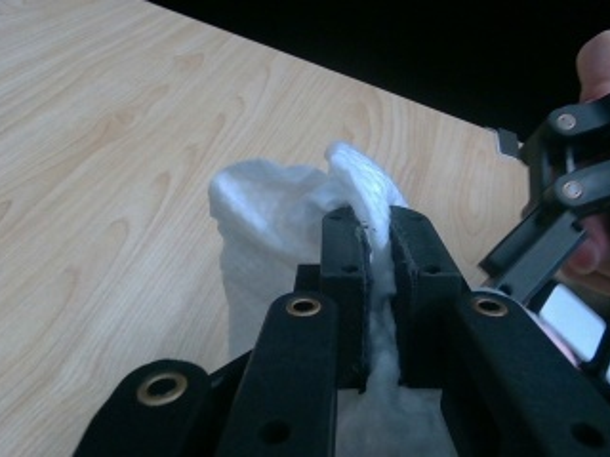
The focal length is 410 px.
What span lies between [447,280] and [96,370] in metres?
0.188

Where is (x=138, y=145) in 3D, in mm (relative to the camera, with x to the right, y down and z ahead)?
(-120, -60, 307)

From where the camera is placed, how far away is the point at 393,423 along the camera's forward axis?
8.0cm

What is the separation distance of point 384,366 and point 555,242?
0.055 metres

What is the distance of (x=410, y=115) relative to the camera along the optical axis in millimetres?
408

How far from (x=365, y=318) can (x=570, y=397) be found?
3.8 cm

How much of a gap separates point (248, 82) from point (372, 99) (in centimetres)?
12.3

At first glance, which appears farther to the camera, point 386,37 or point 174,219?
point 386,37

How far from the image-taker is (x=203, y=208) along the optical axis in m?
0.280

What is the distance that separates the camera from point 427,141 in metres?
0.383

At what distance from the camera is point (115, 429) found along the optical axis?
0.171 ft

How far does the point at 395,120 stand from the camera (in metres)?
0.395

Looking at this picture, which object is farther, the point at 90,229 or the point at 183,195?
the point at 183,195

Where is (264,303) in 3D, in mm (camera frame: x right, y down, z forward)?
(-13, 24, 135)

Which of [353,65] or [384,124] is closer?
[384,124]

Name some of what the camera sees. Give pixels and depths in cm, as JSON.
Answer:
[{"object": "white tissue", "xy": [283, 216], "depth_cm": 12.6}]

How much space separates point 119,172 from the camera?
28.8cm

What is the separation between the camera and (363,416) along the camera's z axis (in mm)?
83
